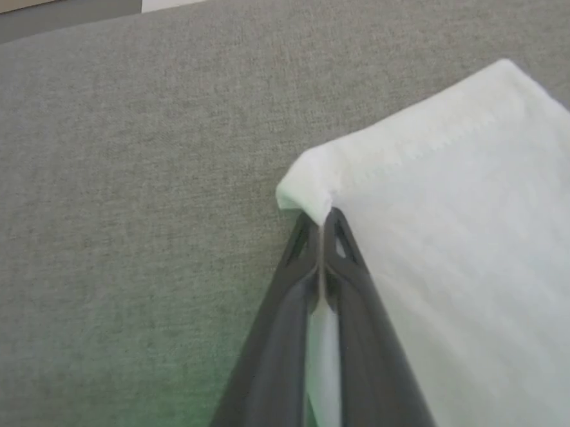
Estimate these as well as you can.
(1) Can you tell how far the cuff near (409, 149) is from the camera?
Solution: 108 millimetres.
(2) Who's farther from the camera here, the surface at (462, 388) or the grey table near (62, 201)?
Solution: The grey table near (62, 201).
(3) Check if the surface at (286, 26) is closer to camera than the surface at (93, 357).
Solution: No.
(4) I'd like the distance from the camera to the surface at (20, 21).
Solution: 644 millimetres.
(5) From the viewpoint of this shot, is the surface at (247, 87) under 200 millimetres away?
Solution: Yes.
